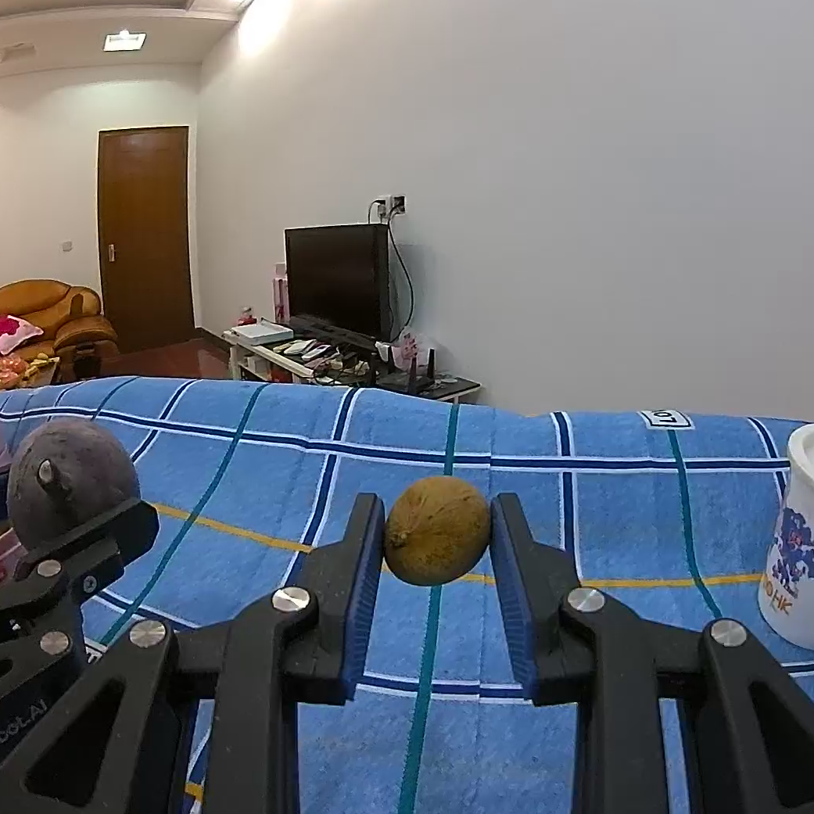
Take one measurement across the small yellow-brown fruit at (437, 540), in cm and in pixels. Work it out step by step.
True size ≈ 2.7 cm
Opposite edges: (437, 475), (437, 586)
Size in pixels = 586 - 475 = 111 px
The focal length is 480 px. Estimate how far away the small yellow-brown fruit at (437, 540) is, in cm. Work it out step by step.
Depth = focal length × true size / size in pixels = 480 × 2.7 / 111 = 11.7 cm
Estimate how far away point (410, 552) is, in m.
0.11
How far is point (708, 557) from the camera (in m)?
0.24
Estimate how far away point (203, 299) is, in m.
3.89
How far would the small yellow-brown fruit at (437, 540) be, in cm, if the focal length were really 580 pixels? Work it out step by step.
Depth = focal length × true size / size in pixels = 580 × 2.7 / 111 = 14.1 cm
